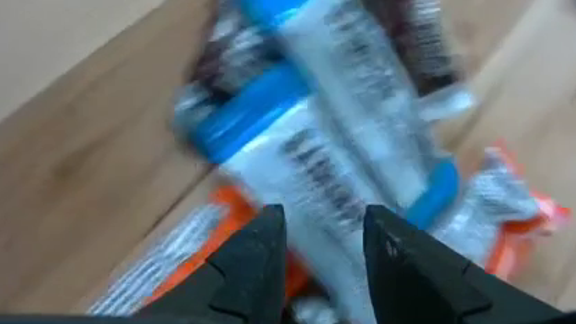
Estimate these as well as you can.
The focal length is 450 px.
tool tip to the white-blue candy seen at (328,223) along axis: 1.0 centimeters
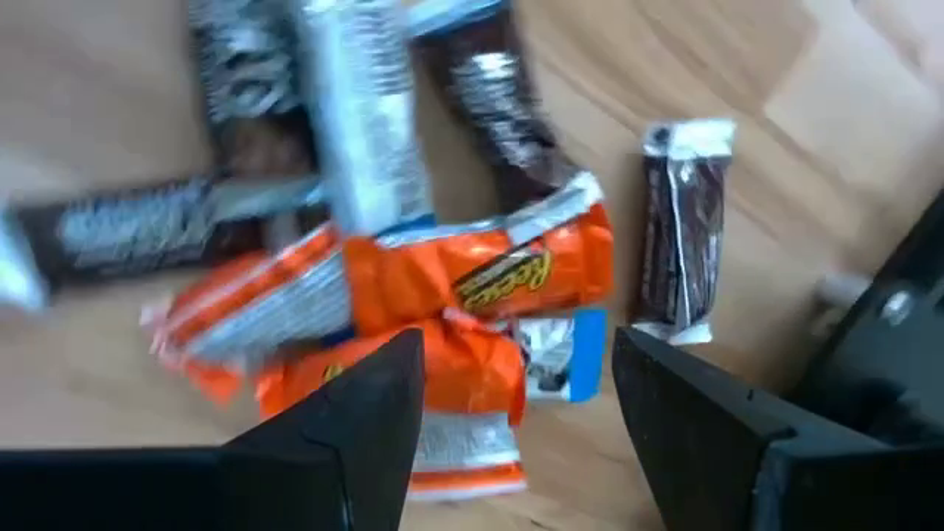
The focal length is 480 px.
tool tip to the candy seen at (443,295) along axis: 3.0 centimeters
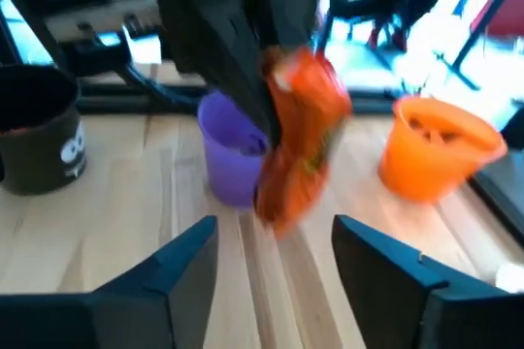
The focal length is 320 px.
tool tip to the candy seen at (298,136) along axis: 1.9 centimeters
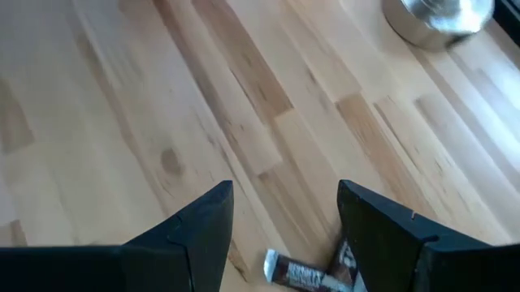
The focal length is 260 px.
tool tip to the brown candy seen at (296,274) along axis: 10.0 centimeters
